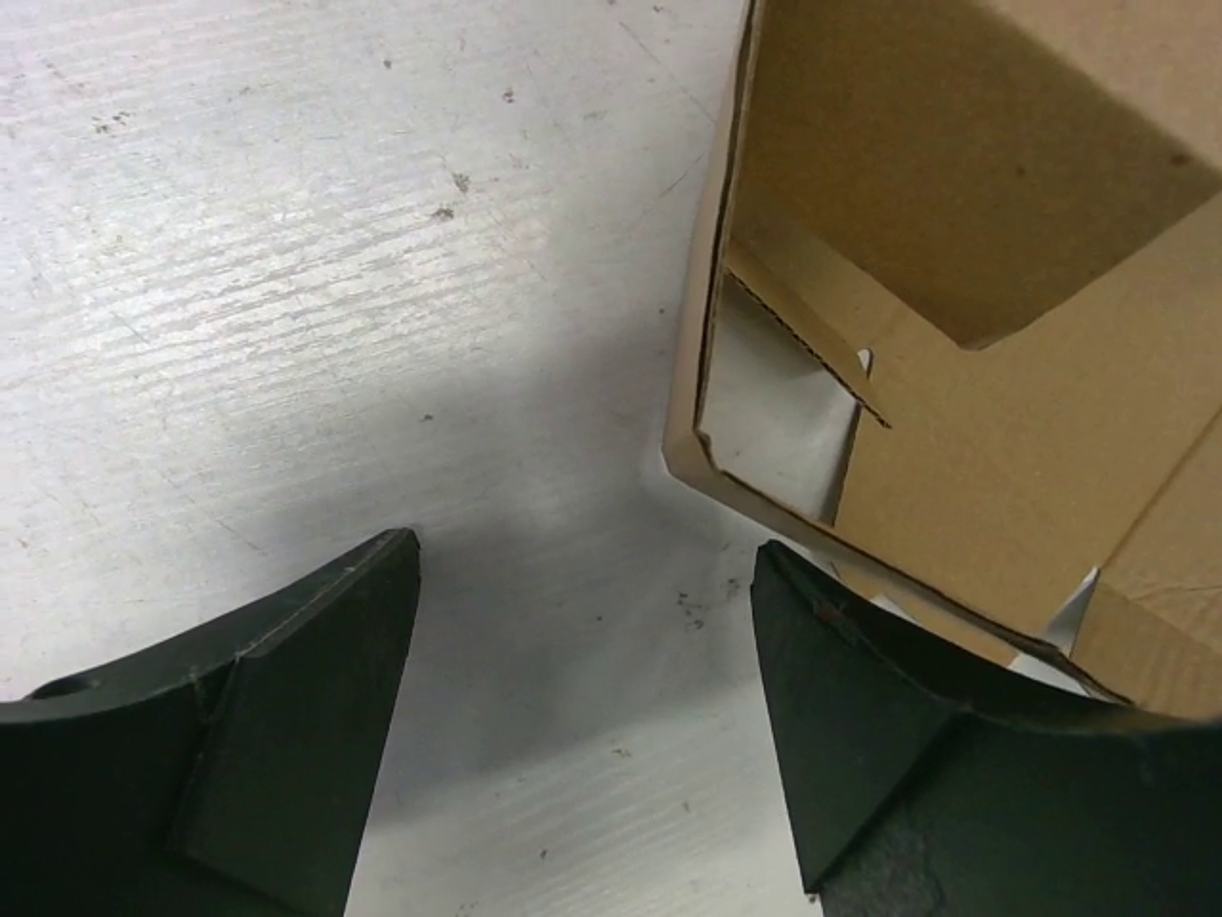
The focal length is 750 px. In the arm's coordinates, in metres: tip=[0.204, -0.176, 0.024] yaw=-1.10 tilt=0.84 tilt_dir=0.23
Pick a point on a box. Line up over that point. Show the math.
Box: pixel (961, 211)
Where the gripper would land: (570, 543)
Gap right in the picture ≈ 0.030 m
Gap up in the picture ≈ 0.052 m
Picture right, in the arm's axes = (cos(yaw), sin(yaw)) = (cos(-1.10), sin(-1.10)) = (0.454, -0.891)
Picture up, in the arm's axes = (-sin(yaw), cos(yaw)) = (0.891, 0.454)
Move = gap right × picture right + gap up × picture up = 0.030 × (0.454, -0.891) + 0.052 × (0.891, 0.454) = (0.060, -0.003) m
Goal = tip + move = (0.204, -0.176) + (0.060, -0.003) = (0.264, -0.179) m
Distance to move = √(0.060² + (-0.003)²) = 0.060 m
Lined up before moving (within 0.02 m)? 0.060 ≥ 0.02, so no
